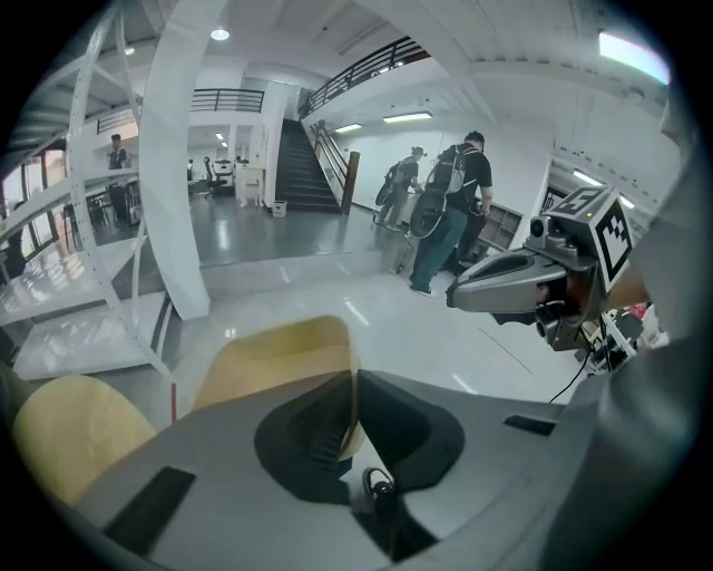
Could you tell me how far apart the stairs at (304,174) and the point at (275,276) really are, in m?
about 3.230 m
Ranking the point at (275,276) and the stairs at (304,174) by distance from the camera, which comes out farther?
the stairs at (304,174)
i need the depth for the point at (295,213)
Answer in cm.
about 277.6 cm
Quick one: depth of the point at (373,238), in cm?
about 234.4 cm
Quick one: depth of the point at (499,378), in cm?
about 99.7 cm
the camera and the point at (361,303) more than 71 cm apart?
yes
